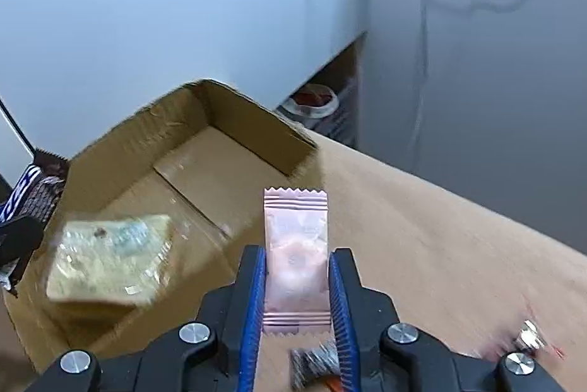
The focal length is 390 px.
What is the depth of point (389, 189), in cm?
32.3
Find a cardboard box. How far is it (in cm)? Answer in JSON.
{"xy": [199, 156], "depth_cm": 37.0}
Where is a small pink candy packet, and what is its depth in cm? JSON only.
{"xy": [297, 304], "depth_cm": 12.1}
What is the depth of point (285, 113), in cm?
76.6
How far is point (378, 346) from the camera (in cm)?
7.6
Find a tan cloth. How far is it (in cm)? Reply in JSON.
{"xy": [462, 270], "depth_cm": 26.3}
